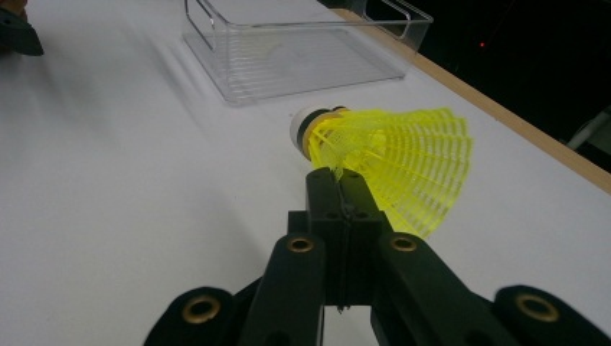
**Question:** Distance of the spot at <542, 142> from the lens in cm? Leave out the unit.
**Answer:** 40.8

**Question:** Report the depth value at the spot at <82, 156>. Use cm. Leave out the unit.
**Answer:** 22.7

**Question:** Estimate the distance between the camera and the spot at <261, 188>. Use cm. Leave out the unit.
**Answer:** 24.0

**Question:** What's the camera's distance to the spot at <350, 87> in cm? Leave out the unit.
**Answer:** 37.5

**Question:** How far does the camera sit from the spot at <473, 211> in cm? Leave out the unit.
**Answer:** 26.8

**Question:** How far is the spot at <258, 130> from where the picture was taken in cm? Leave out the unit.
**Answer:** 28.6

